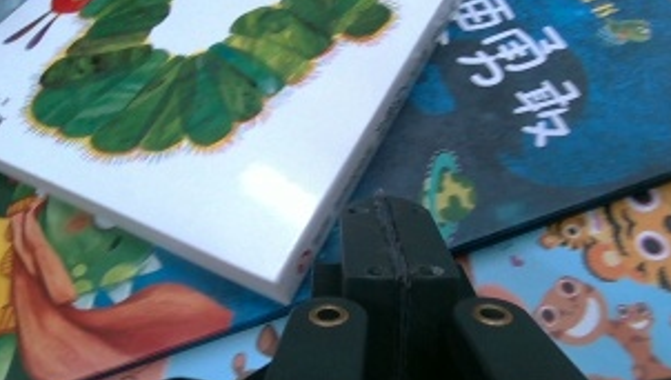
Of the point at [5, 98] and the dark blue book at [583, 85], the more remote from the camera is the point at [5, 98].
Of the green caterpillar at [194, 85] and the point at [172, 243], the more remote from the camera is the green caterpillar at [194, 85].
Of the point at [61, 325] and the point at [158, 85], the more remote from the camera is the point at [158, 85].
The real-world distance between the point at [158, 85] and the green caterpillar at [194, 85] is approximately 0.5 in.
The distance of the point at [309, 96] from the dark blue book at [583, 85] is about 3.4 in.
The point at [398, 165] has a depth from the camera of 5.8 in.
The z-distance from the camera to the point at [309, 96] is 5.8 in.
